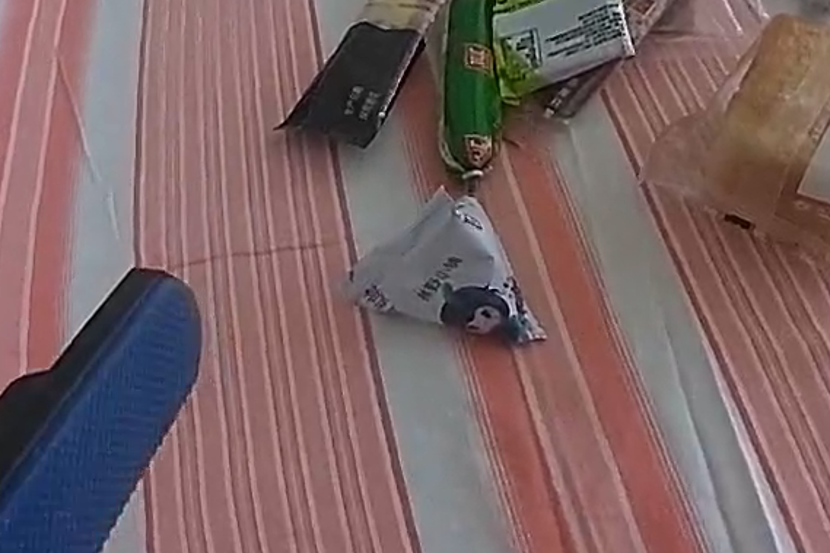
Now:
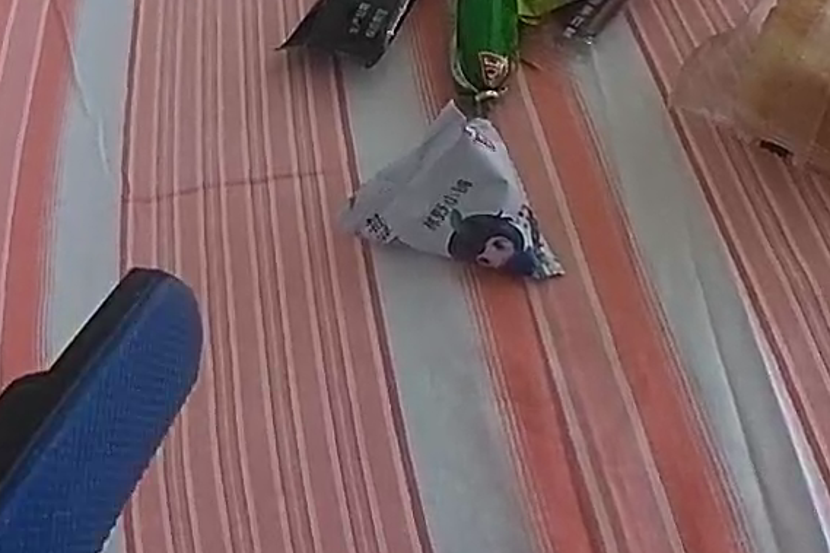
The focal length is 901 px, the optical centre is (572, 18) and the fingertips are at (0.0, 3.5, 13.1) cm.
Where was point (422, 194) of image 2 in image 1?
[415, 268]
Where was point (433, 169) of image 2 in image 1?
[426, 247]
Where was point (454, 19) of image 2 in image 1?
[441, 101]
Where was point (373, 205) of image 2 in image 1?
[371, 276]
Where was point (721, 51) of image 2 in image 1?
[691, 130]
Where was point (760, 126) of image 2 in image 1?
[725, 201]
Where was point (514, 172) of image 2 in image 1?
[499, 247]
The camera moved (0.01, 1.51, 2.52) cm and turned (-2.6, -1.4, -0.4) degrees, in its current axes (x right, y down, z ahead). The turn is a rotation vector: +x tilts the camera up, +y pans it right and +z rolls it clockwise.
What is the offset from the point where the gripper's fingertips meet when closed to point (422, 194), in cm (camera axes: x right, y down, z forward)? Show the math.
Same point in image 1: (415, 268)
Lens distortion: too large to triangulate
Depth by eye ≈ 25.7 cm
Right of the camera = (x − centre x) × depth / focal length = (422 − 572) × 25.7 / 901 = -4.3 cm
Down from the camera = (y − centre y) × depth / focal length = (194 − 18) × 25.7 / 901 = 5.0 cm
From the fingertips = (right, down, depth) − fingertips = (-4.3, 5.0, 25.7) − (0.0, 3.5, 13.1) = (-4.3, 1.5, 12.6) cm
If I closed now, would that point be between the fingertips? no
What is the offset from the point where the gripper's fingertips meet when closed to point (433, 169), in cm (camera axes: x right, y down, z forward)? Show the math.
Same point in image 1: (426, 247)
Lens distortion: too large to triangulate
Depth by eye ≈ 25.2 cm
Right of the camera = (x − centre x) × depth / focal length = (433 − 572) × 25.2 / 901 = -3.9 cm
Down from the camera = (y − centre y) × depth / focal length = (169 − 18) × 25.2 / 901 = 4.2 cm
From the fingertips = (right, down, depth) − fingertips = (-3.9, 4.2, 25.2) − (0.0, 3.5, 13.1) = (-3.9, 0.7, 12.1) cm
If I closed now, would that point be between the fingertips? no
